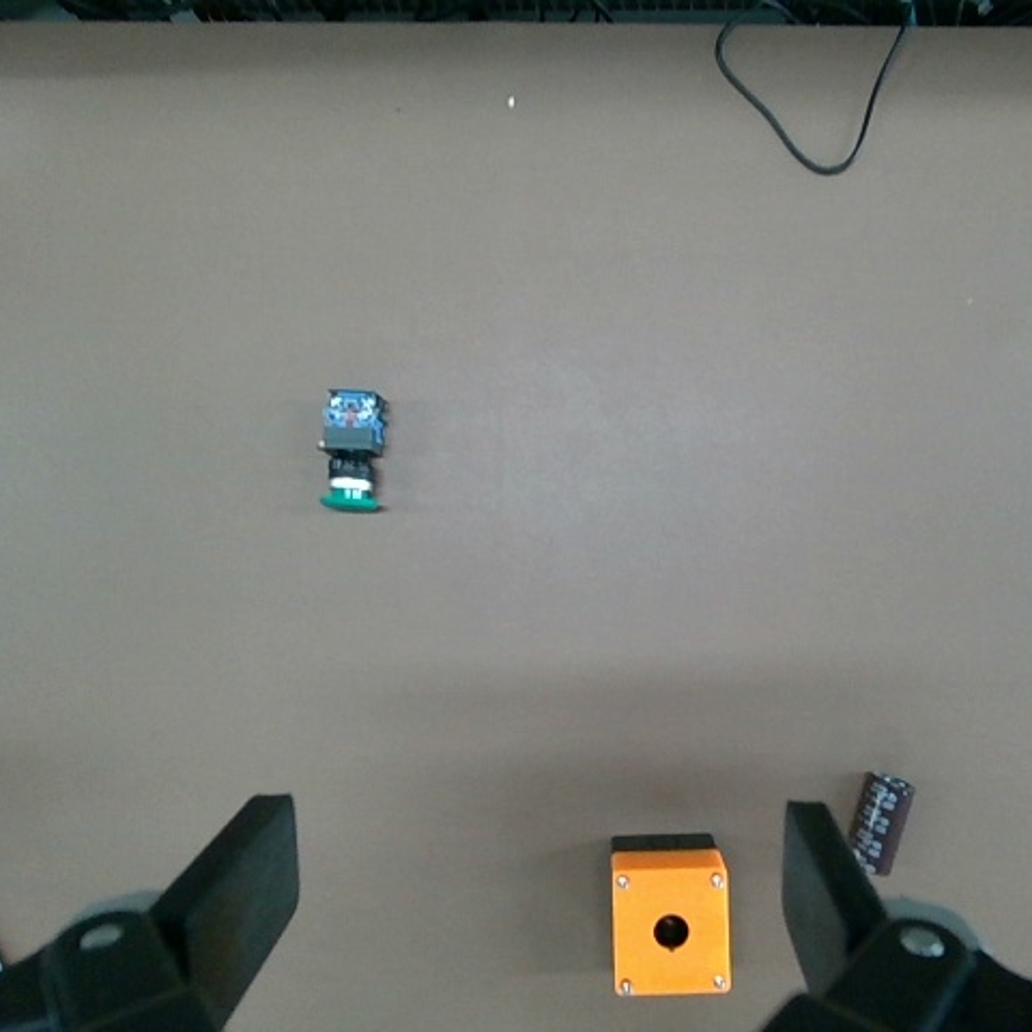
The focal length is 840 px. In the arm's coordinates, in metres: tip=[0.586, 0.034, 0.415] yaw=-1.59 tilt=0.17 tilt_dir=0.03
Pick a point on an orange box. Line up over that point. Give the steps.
Orange box: at (671, 886)
Spot straight below the gripper: (589, 639)
Error right in the image ≈ 0.050 m
Error up in the image ≈ -0.150 m
Image right, in the arm's axes = (cos(yaw), sin(yaw)) = (cos(-1.59), sin(-1.59)) = (-0.019, -1.000)
Image up, in the arm's axes = (-sin(yaw), cos(yaw)) = (1.000, -0.019)
Move = error right × image right + error up × image up = 0.050 × (-0.019, -1.000) + (-0.150) × (1.000, -0.019) = (-0.151, -0.047) m
Goal = tip + move = (0.586, 0.034) + (-0.151, -0.047) = (0.435, -0.013) m
Length of the move = √((-0.151)² + (-0.047)²) = 0.158 m
Lined up before moving (within 0.02 m)? 0.158 ≥ 0.02, so no
